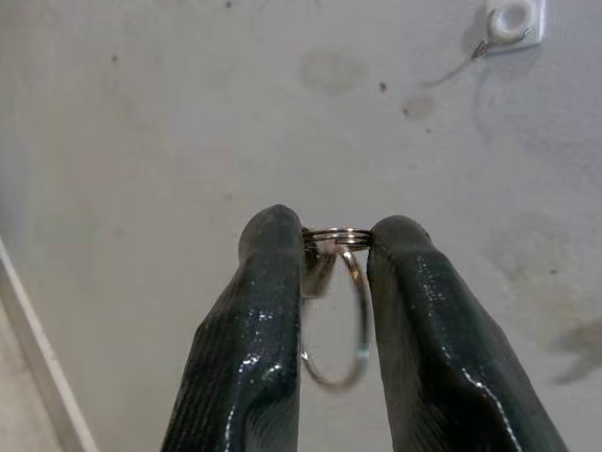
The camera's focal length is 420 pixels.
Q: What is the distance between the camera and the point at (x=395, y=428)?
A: Maybe 7.4 centimetres.
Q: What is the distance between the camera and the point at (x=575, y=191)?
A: Maybe 30.7 centimetres.
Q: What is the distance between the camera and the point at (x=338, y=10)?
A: Maybe 41.4 centimetres.
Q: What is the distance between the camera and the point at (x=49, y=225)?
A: Maybe 86.2 centimetres.
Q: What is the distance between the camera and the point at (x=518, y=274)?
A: Maybe 33.3 centimetres.
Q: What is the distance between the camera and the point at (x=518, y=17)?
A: Maybe 31.8 centimetres.
